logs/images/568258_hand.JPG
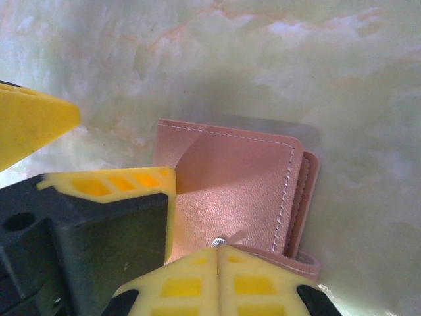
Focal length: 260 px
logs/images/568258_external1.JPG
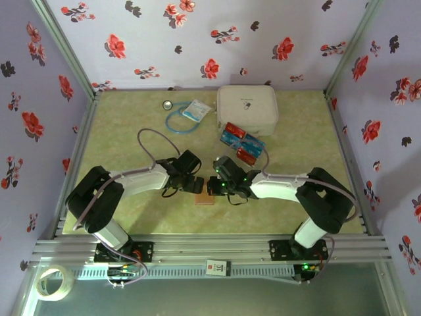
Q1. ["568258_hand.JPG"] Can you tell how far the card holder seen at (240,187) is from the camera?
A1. Approximately 4.1 in

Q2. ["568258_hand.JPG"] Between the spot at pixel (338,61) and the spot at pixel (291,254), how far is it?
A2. Approximately 3.0 in

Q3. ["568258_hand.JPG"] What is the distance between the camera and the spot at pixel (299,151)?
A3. Approximately 3.6 in

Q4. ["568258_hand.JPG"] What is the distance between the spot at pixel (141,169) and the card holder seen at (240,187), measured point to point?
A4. Approximately 1.6 in

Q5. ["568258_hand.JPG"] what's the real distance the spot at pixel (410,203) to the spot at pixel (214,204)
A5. Approximately 2.8 in

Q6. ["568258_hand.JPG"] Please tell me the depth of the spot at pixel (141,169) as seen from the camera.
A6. Approximately 4.2 in

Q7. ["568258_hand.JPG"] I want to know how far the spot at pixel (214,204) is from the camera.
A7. Approximately 4.4 in

